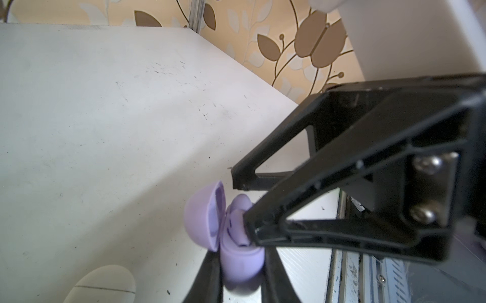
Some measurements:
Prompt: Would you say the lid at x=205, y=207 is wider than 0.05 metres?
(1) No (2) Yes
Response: 1

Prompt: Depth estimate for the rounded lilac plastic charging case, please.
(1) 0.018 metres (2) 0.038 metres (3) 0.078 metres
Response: 3

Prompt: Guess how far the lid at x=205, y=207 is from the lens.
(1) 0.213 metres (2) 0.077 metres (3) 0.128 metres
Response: 2

